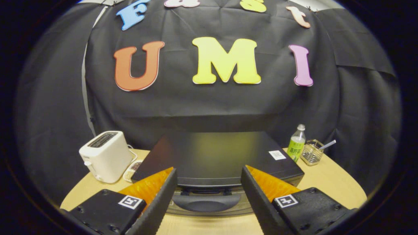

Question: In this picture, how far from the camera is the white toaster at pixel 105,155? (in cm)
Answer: 30.9 cm.

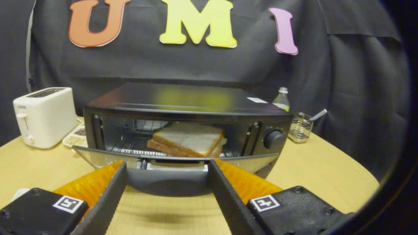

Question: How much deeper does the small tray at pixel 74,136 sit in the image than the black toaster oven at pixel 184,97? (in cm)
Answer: 8.2 cm.

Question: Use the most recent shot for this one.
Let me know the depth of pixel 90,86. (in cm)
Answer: 54.2 cm.

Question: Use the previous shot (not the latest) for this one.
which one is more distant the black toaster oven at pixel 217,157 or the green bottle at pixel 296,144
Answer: The green bottle.

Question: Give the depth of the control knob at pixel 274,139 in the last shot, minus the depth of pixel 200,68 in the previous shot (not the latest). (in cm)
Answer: -33.5 cm.

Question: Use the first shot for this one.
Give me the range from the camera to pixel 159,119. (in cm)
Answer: 60.8 cm.

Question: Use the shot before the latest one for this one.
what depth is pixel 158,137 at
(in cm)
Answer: 62.8 cm.

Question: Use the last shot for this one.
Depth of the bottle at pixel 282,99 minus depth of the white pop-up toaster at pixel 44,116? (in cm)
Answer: 21.8 cm.

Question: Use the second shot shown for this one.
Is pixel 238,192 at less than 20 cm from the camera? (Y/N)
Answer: Y.

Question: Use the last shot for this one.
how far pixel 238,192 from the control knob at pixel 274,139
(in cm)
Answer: 16.5 cm.

